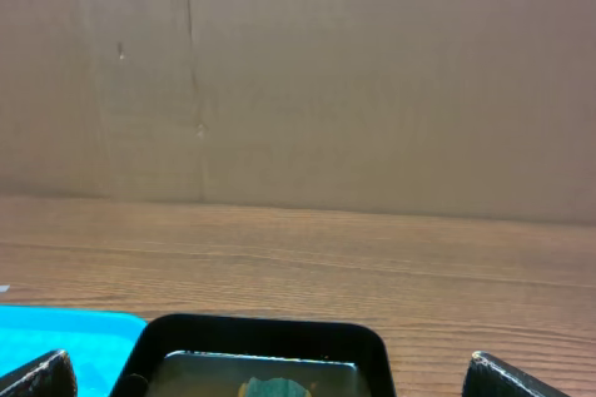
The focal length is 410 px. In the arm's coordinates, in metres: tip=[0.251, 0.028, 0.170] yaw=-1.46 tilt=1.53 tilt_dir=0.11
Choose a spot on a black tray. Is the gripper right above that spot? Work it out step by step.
Black tray: pixel (188, 343)
Where the gripper would land: below the picture
Gap right in the picture: about -0.066 m
Gap up in the picture: about 0.191 m
Picture right, in the arm's axes = (cos(yaw), sin(yaw)) = (cos(-1.46), sin(-1.46)) = (0.111, -0.994)
Picture up, in the arm's axes = (-sin(yaw), cos(yaw)) = (0.994, 0.111)
Move = gap right * picture right + gap up * picture up = -0.066 * (0.111, -0.994) + 0.191 * (0.994, 0.111) = (0.183, 0.087) m
Goal = tip + move = (0.251, 0.028) + (0.183, 0.087) = (0.434, 0.115) m
Distance to move = sqrt(0.183^2 + 0.087^2) = 0.203 m
Lined up (within 0.02 m)? 0.203 >= 0.02, so no
